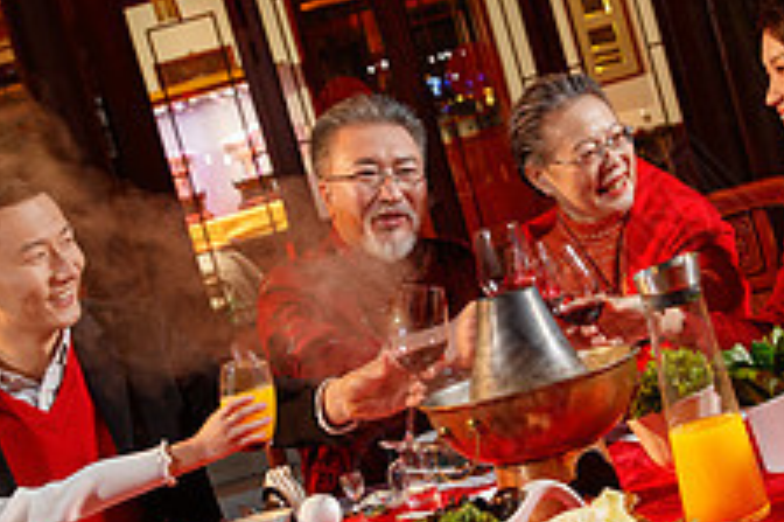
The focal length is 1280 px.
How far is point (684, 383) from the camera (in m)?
1.522
